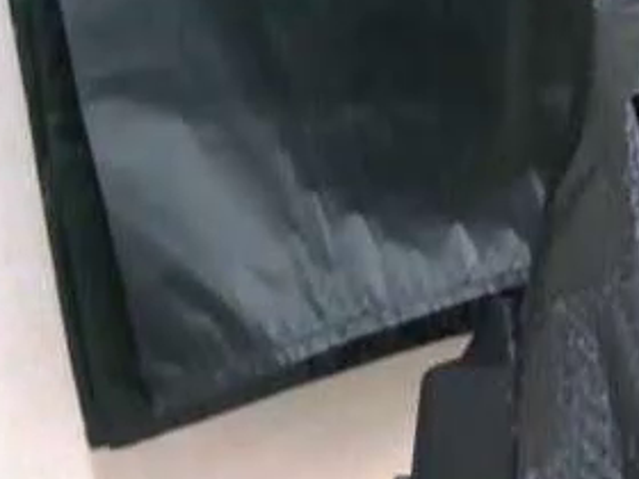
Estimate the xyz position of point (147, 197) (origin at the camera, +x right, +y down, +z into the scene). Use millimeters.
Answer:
(-59, -10, 281)

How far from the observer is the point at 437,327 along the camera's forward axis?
338 mm

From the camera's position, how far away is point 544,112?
0.354m

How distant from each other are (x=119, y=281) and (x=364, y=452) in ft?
0.469

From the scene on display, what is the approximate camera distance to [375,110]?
323 mm

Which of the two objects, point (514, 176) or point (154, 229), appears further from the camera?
point (514, 176)

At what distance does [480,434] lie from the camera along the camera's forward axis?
10.0 cm

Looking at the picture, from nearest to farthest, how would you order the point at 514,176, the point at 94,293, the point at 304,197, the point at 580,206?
the point at 580,206, the point at 94,293, the point at 304,197, the point at 514,176

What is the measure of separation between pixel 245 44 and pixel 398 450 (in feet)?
0.550

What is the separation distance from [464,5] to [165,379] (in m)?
0.177

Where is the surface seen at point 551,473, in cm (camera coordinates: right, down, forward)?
(2.9, 2.2, 8.7)

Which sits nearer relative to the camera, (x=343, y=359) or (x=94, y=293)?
(x=94, y=293)

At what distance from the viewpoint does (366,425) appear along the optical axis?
0.367m

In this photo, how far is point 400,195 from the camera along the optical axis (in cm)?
32.9

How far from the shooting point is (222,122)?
296 mm

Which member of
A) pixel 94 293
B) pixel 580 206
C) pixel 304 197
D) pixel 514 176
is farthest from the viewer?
pixel 514 176

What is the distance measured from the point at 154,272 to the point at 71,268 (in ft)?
0.093

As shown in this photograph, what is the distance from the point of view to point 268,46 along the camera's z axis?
0.304m

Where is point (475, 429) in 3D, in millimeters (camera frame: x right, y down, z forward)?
(22, 20, 101)

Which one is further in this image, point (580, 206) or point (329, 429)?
point (329, 429)

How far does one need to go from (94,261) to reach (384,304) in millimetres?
113

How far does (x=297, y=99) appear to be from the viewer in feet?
1.014

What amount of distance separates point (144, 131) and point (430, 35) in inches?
4.93
